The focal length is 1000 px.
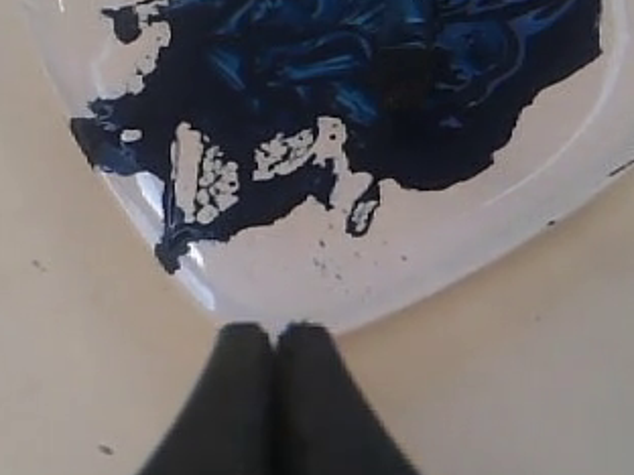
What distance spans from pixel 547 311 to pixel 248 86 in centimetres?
14.3

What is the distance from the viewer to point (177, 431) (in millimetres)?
92

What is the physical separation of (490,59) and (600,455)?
0.488 ft

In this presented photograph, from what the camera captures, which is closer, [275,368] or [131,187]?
[275,368]

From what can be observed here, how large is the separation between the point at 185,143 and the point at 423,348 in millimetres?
121

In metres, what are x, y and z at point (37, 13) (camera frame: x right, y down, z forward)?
(-0.119, -0.095, 0.414)

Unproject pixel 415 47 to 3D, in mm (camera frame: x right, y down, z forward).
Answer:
(39, -74, 388)

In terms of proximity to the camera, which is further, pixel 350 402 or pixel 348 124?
pixel 348 124

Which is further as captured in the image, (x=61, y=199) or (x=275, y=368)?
(x=61, y=199)

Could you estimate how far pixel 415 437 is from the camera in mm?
327

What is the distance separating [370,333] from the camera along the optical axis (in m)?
0.344

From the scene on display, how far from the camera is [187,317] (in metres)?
0.355

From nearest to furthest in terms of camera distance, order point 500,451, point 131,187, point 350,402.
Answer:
point 350,402 < point 500,451 < point 131,187

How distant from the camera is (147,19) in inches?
16.32

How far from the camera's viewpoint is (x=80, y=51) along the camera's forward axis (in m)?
0.407

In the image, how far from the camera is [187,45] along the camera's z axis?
405 millimetres

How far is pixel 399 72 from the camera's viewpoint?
1.262ft

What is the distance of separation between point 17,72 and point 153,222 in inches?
4.20

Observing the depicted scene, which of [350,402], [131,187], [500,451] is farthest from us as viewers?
[131,187]

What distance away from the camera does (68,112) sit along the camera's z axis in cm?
38.3

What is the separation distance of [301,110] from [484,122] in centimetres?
6.9

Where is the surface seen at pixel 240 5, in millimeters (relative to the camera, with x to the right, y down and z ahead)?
(-32, -98, 412)

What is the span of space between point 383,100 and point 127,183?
0.102 m
